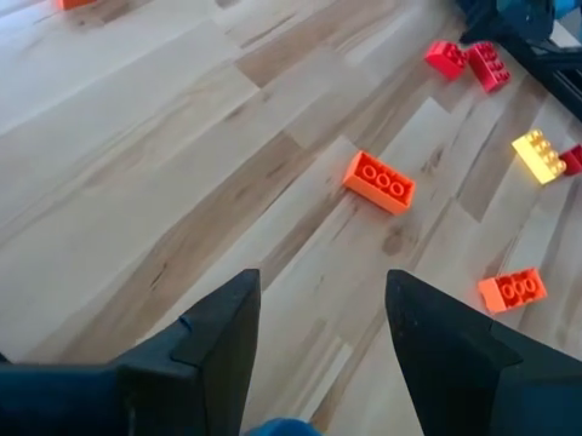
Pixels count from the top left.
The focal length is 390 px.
> How far away from the viewer does the surface at [141, 156] sit?
Roughly 0.321 m.
> please estimate depth for the surface at [214, 102]
Approximately 0.364 m.
> How far from the camera would you say the surface at [415, 114] is?
0.454 m.
> How far back from the lens is the surface at [480, 386]?
The surface at [480, 386] sits about 0.064 m away.
